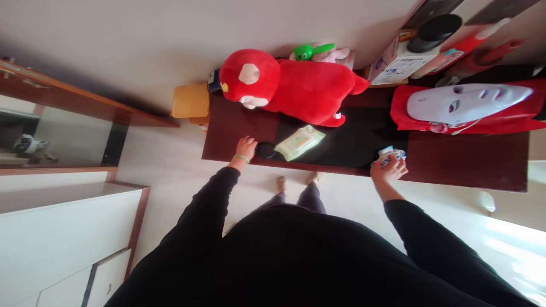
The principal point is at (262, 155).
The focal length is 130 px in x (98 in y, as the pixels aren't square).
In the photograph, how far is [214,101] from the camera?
2.235 feet

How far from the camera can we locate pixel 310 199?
0.720 meters

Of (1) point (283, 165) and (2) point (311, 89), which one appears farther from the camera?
(1) point (283, 165)

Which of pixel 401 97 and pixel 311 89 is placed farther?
pixel 401 97

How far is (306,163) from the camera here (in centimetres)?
60.6

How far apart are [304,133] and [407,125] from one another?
404 mm

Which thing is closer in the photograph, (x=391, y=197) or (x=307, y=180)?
(x=391, y=197)

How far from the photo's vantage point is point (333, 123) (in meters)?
0.520

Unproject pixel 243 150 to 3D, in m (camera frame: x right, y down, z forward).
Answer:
(-0.075, -0.025, 0.528)

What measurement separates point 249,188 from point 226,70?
113.5cm

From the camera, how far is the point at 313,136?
1.714 ft

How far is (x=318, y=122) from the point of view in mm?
511

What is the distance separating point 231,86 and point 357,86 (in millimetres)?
425

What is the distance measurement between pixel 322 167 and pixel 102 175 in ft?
7.631

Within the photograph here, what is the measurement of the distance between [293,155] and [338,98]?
0.960 ft

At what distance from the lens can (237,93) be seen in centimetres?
43.6

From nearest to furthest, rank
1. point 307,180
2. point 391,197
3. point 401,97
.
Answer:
point 391,197
point 401,97
point 307,180

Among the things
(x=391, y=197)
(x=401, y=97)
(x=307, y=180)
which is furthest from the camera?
(x=307, y=180)

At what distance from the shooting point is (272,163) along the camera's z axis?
59.1 centimetres

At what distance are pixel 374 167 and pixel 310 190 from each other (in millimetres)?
398

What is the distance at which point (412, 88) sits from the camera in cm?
53.5

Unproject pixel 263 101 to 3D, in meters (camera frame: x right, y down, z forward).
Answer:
(0.006, -0.254, 0.479)

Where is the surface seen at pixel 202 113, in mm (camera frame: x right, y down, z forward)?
(-342, -315, 758)
